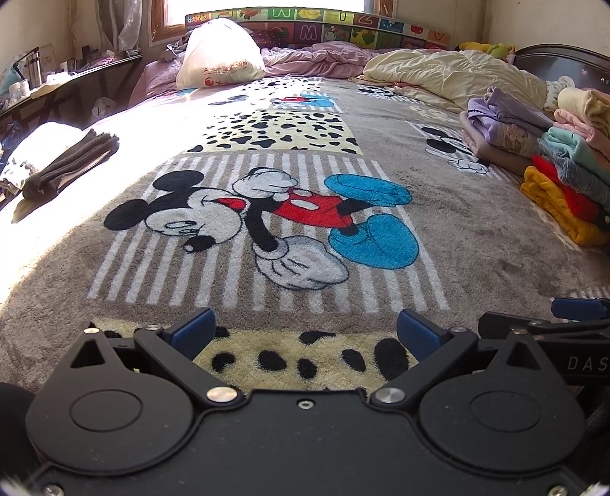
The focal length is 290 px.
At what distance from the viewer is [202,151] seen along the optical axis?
1.455 feet

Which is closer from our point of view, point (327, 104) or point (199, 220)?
point (199, 220)

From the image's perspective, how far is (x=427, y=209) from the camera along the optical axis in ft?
1.122

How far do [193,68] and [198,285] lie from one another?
3.697ft

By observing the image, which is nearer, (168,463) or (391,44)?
(168,463)

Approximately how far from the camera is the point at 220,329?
0.200m

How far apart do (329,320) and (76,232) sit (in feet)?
1.046

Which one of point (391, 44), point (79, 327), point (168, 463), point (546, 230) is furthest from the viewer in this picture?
point (391, 44)

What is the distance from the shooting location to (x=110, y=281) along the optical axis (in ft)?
0.728

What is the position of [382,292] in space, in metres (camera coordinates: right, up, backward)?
(0.066, -0.041, -0.237)

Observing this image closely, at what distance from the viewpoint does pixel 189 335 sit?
0.110 meters

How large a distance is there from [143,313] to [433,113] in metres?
0.918

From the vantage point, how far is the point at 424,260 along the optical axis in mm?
267

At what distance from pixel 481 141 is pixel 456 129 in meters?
0.200

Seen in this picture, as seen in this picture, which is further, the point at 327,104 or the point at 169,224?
the point at 327,104

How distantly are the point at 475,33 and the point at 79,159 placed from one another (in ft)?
7.479

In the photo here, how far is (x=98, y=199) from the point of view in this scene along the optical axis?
330mm

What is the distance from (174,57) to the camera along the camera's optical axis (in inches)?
42.75

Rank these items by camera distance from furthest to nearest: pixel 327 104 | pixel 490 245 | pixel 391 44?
pixel 391 44, pixel 327 104, pixel 490 245

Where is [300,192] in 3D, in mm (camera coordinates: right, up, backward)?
(-7, 65, -345)

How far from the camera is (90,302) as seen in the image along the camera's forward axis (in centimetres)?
20.0

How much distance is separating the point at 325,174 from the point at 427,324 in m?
0.305

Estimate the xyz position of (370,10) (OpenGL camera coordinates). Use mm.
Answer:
(410, 1510, -1329)
